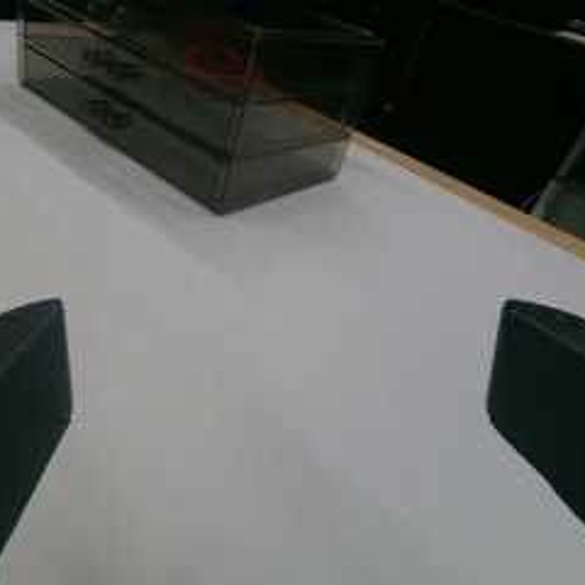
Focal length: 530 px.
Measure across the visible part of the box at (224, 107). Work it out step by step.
Actual size: about 23.4 cm
Edges: (44, 98), (356, 115)
Apparent size = sqrt((356 - 44)^2 + (115 - 98)^2) = 312 px
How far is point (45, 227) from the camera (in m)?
0.272
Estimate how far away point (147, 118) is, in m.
0.337
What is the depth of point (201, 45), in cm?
28.9
